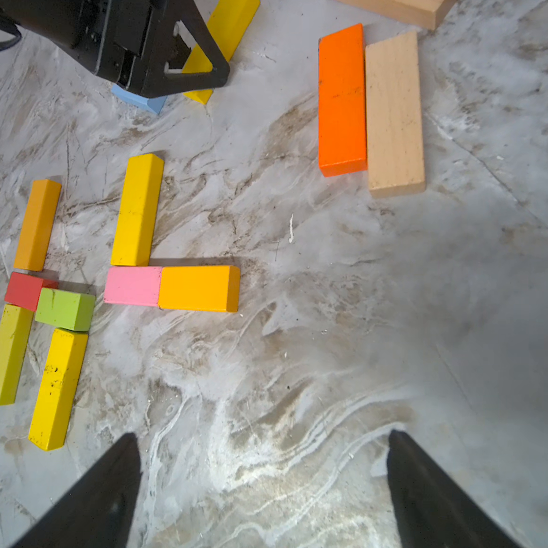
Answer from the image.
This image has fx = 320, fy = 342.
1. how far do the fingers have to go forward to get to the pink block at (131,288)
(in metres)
0.152 metres
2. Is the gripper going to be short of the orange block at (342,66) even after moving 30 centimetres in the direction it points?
No
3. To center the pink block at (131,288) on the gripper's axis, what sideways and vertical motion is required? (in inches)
Left by 4.2 inches; down by 1.4 inches
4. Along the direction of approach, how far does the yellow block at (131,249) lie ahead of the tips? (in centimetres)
17.2 centimetres
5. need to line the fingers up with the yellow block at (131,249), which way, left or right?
Left
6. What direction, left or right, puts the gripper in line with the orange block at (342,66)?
Right
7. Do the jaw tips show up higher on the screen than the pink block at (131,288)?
No
